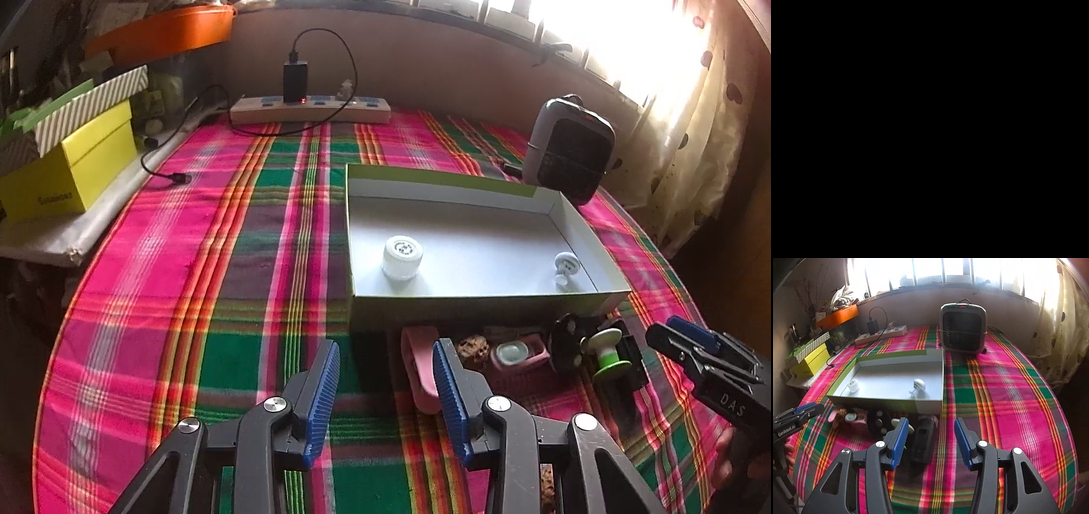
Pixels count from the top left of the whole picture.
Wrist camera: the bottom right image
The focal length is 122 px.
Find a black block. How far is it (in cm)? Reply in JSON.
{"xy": [924, 441], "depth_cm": 13.7}
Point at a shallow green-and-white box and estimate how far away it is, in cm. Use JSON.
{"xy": [872, 403], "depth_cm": 18.0}
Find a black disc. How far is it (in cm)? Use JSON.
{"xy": [878, 421], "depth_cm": 15.6}
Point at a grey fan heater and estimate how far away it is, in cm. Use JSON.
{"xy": [962, 328], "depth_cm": 25.4}
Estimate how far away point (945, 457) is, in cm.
13.8
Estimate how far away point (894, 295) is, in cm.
46.4
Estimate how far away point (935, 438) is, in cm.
15.9
